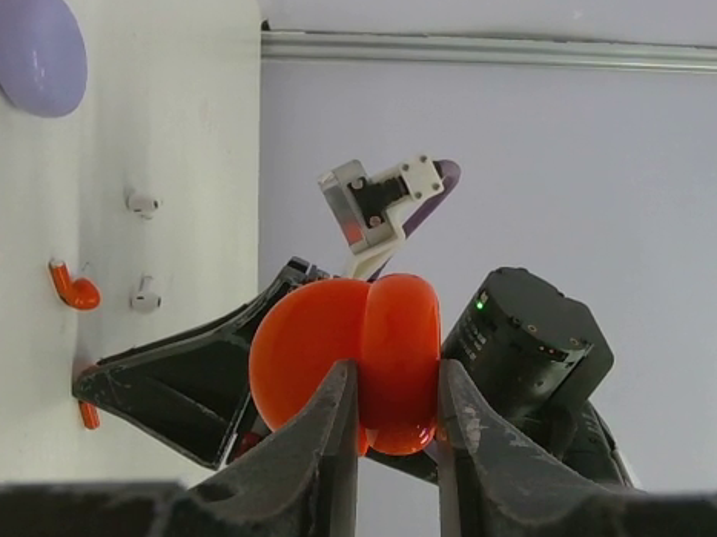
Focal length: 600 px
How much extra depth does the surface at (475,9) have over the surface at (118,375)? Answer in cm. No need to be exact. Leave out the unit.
54
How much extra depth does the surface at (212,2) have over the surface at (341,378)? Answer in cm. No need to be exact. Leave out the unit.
45
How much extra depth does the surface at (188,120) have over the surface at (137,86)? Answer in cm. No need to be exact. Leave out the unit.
11
